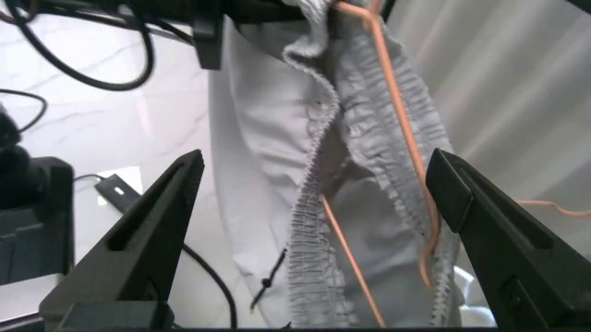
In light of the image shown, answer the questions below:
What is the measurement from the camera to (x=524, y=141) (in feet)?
3.08

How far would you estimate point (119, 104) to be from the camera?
151.1 centimetres

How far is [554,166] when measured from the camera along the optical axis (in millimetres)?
876

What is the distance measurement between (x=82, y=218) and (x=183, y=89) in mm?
860

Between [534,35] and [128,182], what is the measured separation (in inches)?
60.17

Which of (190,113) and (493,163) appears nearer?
(493,163)

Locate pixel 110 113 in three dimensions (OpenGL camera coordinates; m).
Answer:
(-0.917, 0.260, -1.460)

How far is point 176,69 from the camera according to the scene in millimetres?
1775

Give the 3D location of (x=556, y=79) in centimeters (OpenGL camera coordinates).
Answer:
(74.4, 24.5, -82.8)

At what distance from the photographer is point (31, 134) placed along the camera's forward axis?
4.260 ft

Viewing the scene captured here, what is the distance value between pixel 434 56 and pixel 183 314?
1328mm

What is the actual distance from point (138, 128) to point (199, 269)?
78.2cm

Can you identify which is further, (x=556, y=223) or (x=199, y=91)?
(x=199, y=91)

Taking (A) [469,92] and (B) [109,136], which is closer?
(A) [469,92]

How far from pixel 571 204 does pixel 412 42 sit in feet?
2.63

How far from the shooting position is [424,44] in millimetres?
1185

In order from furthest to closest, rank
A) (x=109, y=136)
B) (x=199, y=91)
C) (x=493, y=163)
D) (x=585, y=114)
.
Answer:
(x=199, y=91)
(x=109, y=136)
(x=493, y=163)
(x=585, y=114)

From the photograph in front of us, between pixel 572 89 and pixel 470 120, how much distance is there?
310mm

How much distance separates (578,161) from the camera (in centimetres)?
82.2

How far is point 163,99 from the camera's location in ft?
5.25

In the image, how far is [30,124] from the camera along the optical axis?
1321 millimetres

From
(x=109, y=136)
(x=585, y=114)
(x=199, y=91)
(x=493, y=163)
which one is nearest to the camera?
(x=585, y=114)

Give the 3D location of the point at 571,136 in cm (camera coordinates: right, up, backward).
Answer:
(78.5, 8.3, -82.8)
